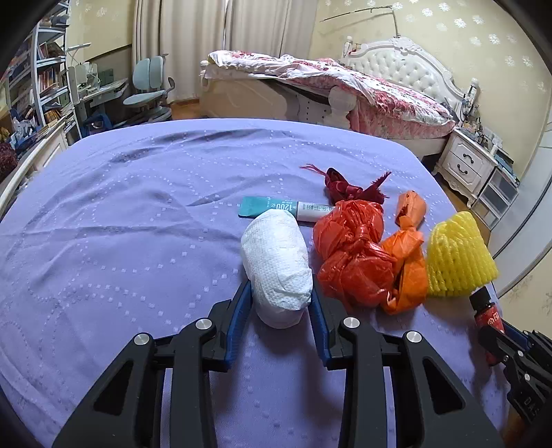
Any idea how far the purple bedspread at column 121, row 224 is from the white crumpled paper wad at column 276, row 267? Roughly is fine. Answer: 152 mm
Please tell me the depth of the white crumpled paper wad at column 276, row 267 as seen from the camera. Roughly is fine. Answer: 105 mm
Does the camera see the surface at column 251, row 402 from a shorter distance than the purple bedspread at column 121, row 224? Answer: Yes
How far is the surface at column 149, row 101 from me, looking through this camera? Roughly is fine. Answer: 1476 mm
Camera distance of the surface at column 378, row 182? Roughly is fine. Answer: 156 mm
